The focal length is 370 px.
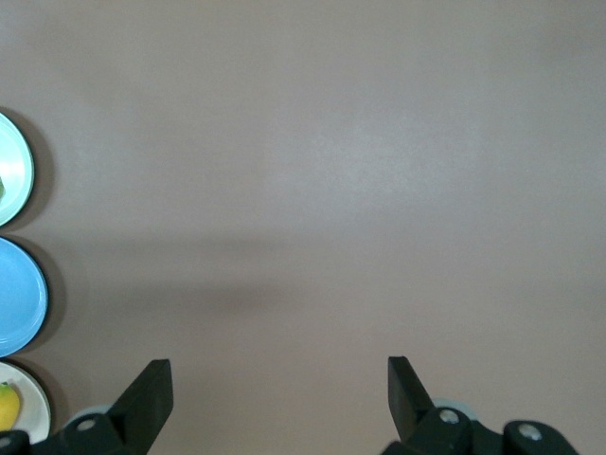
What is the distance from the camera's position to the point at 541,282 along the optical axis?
1.913 feet

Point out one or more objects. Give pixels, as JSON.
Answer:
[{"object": "lemon", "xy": [8, 407]}]

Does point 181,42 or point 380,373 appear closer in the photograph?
point 181,42

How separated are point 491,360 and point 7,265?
793 mm

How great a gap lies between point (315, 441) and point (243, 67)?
613 mm

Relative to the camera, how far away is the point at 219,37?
1.813 feet

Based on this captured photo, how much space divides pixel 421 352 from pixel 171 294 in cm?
41.6

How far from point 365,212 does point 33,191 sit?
0.53 m

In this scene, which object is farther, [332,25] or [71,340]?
[71,340]

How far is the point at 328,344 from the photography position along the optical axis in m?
0.59

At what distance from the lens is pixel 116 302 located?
1.942 feet

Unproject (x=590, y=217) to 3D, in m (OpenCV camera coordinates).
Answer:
(0.449, -0.018, 0.572)

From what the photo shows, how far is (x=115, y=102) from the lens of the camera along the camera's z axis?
0.56m

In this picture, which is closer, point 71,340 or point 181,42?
point 181,42

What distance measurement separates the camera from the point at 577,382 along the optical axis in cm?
59.8

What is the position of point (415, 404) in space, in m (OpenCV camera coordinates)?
(0.034, 0.055, 0.114)

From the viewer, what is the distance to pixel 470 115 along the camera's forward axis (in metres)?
0.56

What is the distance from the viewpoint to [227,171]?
0.57m
